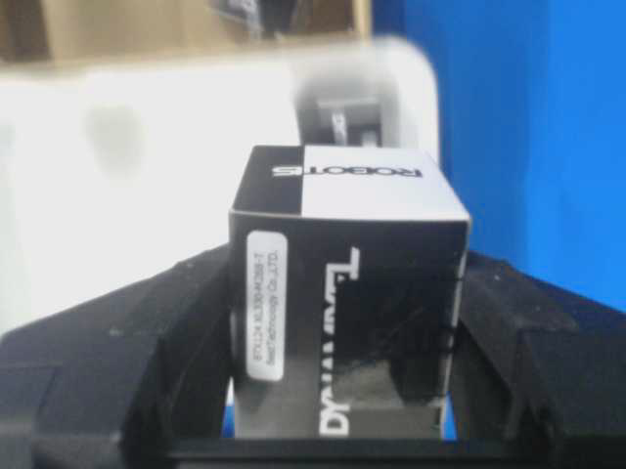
Operator: Range to the surface at <587, 108>, in millimetres? A rough figure will do.
Robot: 382 millimetres
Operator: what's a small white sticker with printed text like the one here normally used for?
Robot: it's used to label a product with things like its model and company name.
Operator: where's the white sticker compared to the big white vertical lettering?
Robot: the sticker is to the left of the big lettering.
Operator: Range to the box @ <347, 323>, in millimetres? A rough figure will do.
Robot: 118 millimetres
Operator: Please report how much more distance separates the camera from the surface at <108, 251> than from the surface at <324, 409>. Measure in millimetres. A rough figure will do.
Robot: 290 millimetres
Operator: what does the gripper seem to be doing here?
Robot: picking up or moving a small box
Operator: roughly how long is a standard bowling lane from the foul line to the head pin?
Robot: about 18 metres (60 feet)
